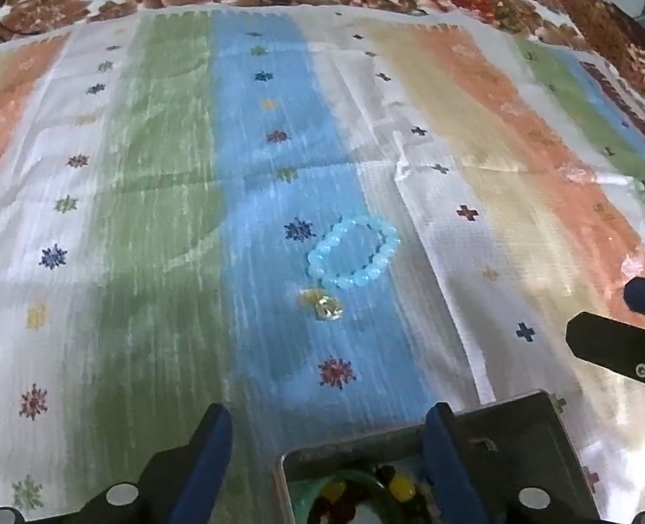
Q: which one closer to camera, point 396,85 or point 77,344?
A: point 77,344
Q: Estimate depth: point 470,214.
A: around 351 mm
Q: Guess how far point 164,230 is from the lens.
A: around 307 mm
Q: please estimate depth for point 103,113
A: around 385 mm
